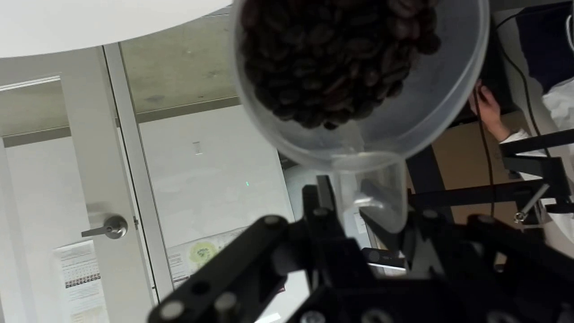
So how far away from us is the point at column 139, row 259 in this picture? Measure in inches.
That's 42.7 inches.
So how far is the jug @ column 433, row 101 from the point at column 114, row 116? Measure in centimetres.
About 118.7 centimetres.
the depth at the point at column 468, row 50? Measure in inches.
Roughly 4.9 inches.
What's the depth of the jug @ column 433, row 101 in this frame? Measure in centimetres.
Looks like 13.6 centimetres.
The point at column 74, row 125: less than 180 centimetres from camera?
Yes
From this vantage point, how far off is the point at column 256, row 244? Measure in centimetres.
I'd estimate 10.7 centimetres.
